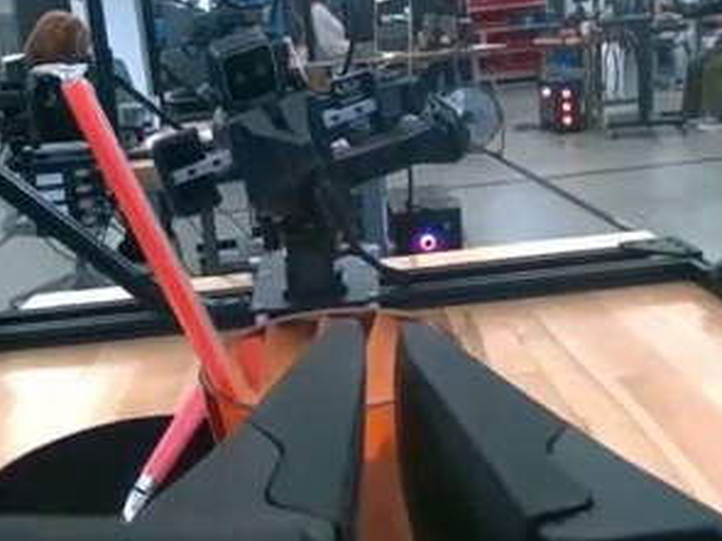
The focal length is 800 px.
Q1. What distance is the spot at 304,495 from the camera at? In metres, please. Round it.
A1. 0.06 metres

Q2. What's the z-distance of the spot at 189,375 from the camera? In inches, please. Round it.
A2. 25 inches

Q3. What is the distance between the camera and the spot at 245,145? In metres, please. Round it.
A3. 0.59 metres

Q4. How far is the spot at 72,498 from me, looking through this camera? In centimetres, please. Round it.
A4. 44 centimetres

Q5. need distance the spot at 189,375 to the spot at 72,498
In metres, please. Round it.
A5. 0.21 metres

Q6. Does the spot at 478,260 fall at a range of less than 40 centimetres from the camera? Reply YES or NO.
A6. NO

